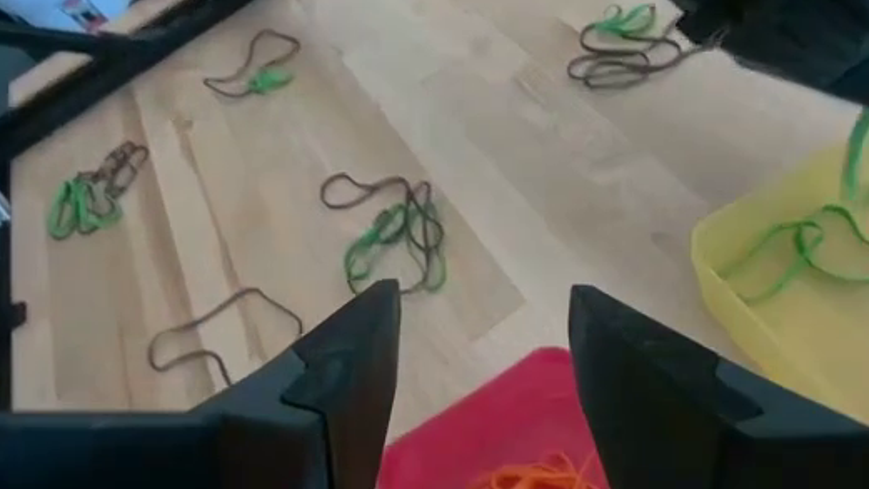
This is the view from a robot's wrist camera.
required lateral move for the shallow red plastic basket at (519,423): Right
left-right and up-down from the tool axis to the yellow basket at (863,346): Right: 23 cm; down: 12 cm
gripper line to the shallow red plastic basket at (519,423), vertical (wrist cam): Down: 18 cm
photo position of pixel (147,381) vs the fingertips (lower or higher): Lower
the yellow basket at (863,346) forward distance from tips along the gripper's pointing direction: 16 cm
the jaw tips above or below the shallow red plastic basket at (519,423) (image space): Above
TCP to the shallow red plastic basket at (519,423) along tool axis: 16 cm
